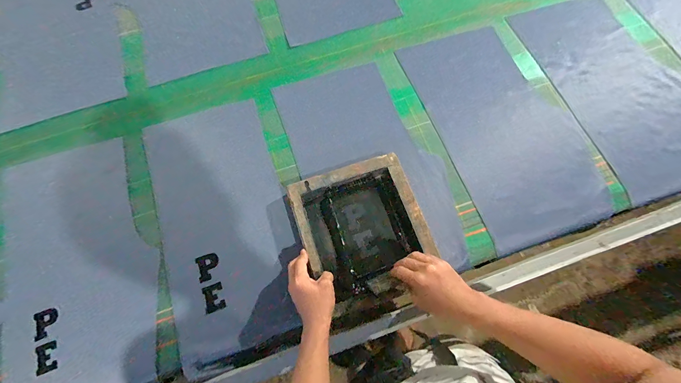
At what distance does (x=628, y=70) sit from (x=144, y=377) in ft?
4.433

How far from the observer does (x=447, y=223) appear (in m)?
0.658

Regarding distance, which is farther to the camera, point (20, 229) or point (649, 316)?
point (649, 316)

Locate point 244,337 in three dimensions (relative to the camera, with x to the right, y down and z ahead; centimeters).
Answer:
(-19.0, 28.6, 59.9)

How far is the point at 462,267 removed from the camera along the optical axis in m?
0.625

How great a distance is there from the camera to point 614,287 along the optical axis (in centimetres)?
163.6

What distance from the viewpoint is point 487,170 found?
69.9 centimetres

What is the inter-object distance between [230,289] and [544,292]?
62.18 inches

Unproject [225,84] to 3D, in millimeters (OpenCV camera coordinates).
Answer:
(-305, -284, 807)

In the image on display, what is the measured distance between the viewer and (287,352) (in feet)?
2.007

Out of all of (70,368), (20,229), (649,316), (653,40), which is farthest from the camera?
(649,316)

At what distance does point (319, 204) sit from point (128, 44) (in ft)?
2.469

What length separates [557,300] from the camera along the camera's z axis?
153.1 centimetres

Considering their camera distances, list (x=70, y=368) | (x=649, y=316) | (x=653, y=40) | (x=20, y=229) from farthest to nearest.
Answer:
1. (x=649, y=316)
2. (x=653, y=40)
3. (x=20, y=229)
4. (x=70, y=368)

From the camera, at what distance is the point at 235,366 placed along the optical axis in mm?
586

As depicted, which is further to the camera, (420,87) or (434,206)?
(420,87)

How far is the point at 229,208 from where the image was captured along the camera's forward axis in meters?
0.696

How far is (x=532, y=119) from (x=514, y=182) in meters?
0.168

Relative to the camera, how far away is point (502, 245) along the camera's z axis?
65.9 cm

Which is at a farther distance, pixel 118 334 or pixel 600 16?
pixel 600 16

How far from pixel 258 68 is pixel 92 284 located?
63.3 cm

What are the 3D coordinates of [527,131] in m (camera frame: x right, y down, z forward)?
(0.445, -0.143, 0.726)

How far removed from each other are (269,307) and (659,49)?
46.48 inches
